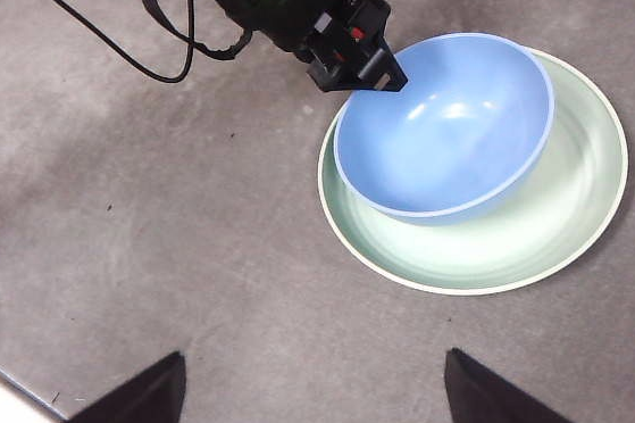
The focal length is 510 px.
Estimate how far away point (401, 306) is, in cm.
33.9
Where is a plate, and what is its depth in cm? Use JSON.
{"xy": [556, 216], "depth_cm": 33.2}
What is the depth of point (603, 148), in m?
0.334
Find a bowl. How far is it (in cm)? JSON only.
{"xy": [442, 126], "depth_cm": 37.9}
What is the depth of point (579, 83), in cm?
34.8
